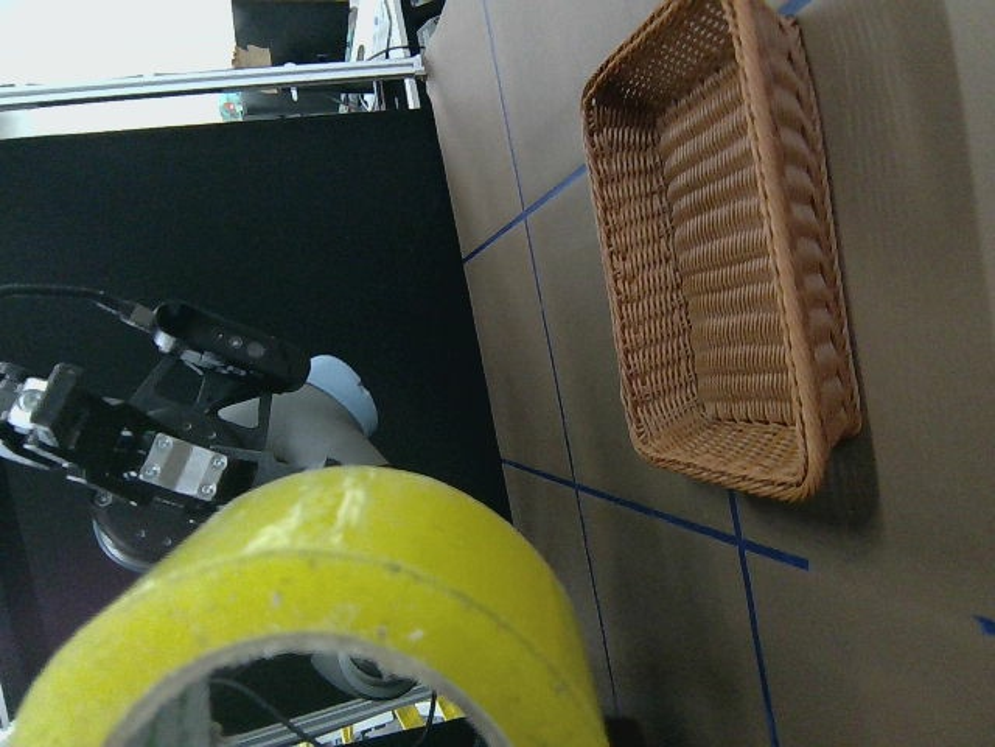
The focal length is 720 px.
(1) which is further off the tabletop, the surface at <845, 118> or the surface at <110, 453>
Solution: the surface at <110, 453>
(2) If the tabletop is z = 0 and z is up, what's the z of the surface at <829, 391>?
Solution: approximately 3.3 cm
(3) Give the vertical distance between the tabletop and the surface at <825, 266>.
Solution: approximately 1.5 cm
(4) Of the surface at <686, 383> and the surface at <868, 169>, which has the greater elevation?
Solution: the surface at <686, 383>
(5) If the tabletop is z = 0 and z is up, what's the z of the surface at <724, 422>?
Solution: approximately 1.5 cm
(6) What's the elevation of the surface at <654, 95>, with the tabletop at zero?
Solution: approximately 2.5 cm
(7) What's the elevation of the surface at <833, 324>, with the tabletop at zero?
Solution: approximately 1.6 cm
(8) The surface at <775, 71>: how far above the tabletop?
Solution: approximately 4.3 cm
